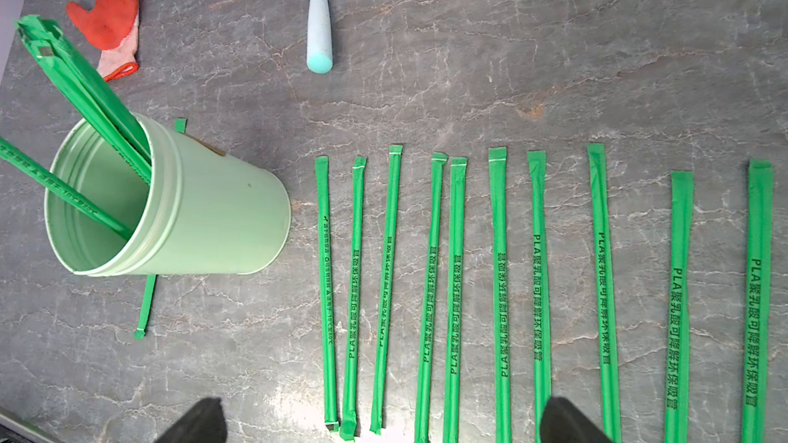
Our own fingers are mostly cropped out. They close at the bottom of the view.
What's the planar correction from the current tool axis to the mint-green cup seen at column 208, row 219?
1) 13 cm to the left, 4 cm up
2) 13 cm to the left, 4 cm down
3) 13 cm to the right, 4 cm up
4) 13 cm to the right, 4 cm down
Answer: 2
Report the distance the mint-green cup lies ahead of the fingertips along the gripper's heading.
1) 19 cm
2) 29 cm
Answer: 1
